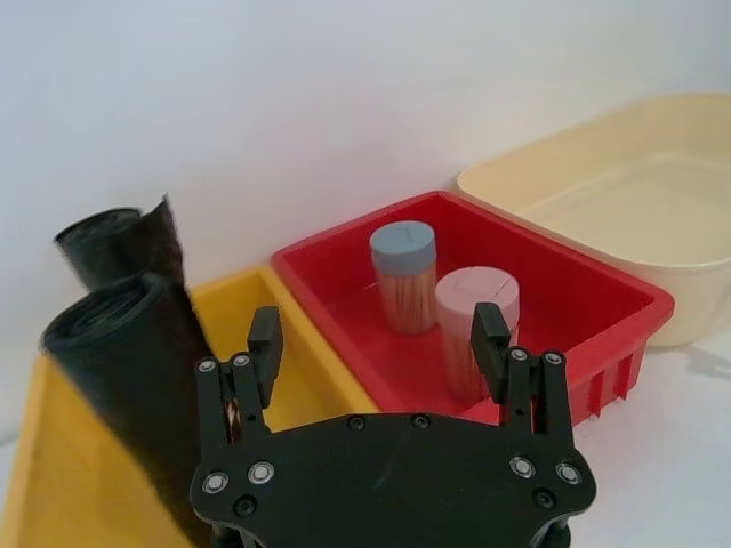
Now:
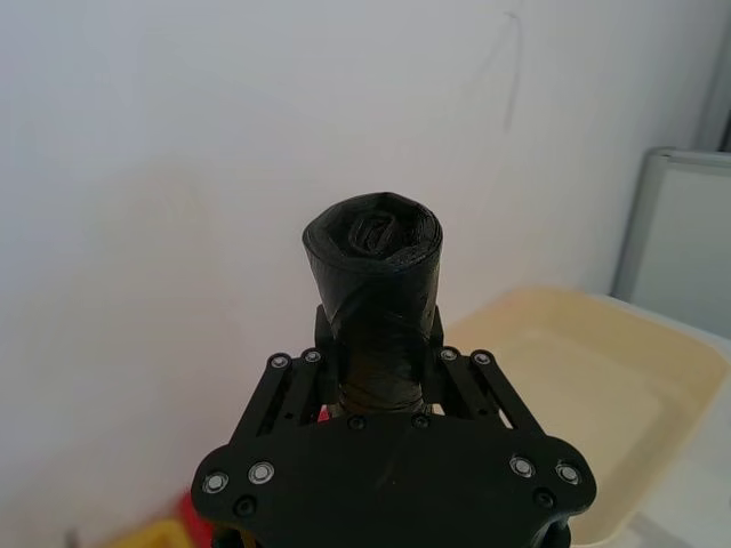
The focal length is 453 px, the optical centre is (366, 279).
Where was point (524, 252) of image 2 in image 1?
[652, 52]
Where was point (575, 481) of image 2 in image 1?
on the gripper
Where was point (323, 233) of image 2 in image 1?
moved
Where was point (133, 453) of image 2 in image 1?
[228, 200]
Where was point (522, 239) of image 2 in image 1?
[649, 32]
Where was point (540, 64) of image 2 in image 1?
out of view
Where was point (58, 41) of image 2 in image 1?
out of view
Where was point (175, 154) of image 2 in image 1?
out of view
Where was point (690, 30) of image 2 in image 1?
out of view
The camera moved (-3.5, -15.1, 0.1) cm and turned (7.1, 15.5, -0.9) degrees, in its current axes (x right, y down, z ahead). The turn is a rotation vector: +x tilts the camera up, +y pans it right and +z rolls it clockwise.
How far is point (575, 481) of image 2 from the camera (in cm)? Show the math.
Same point in image 1: it moves with the camera, so can't triangulate
Estimated depth ≈ 9.8 cm
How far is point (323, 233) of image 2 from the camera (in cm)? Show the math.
Same point in image 1: it moved, so can't triangulate
Estimated depth ≈ 14.2 cm
